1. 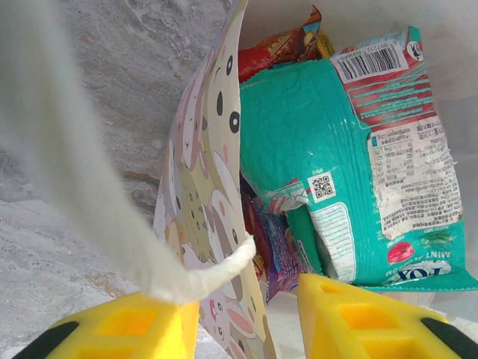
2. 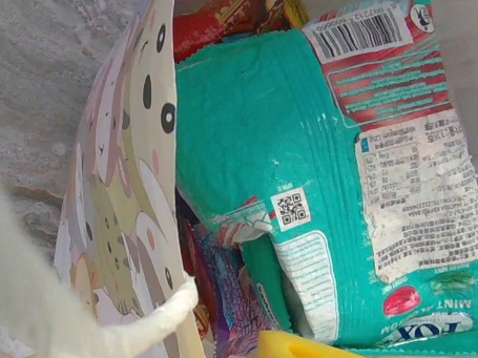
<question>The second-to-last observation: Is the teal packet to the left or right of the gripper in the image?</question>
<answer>right</answer>
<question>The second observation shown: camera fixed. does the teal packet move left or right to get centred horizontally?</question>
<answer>left</answer>
